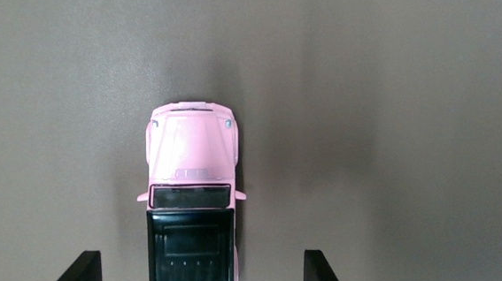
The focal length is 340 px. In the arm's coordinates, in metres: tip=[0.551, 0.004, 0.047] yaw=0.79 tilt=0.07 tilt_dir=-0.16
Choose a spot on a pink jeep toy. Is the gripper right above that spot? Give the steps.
Pink jeep toy: pixel (190, 175)
Going straight down, the gripper lands at: (203, 256)
Gap right in the image: about -0.005 m
Gap up in the image: about 0.035 m
Image right, in the arm's axes = (cos(yaw), sin(yaw)) = (cos(0.79), sin(0.79)) = (0.704, 0.710)
Image up, in the arm's axes = (-sin(yaw), cos(yaw)) = (-0.710, 0.704)
Move = gap right * image right + gap up * image up = -0.005 * (0.704, 0.710) + 0.035 * (-0.710, 0.704) = (-0.028, 0.021) m
Target = tip + move = (0.551, 0.004) + (-0.028, 0.021) = (0.523, 0.025) m
Distance to move = sqrt((-0.028)^2 + 0.021^2) = 0.035 m
Lined up (within 0.02 m)? 0.035 >= 0.02, so no
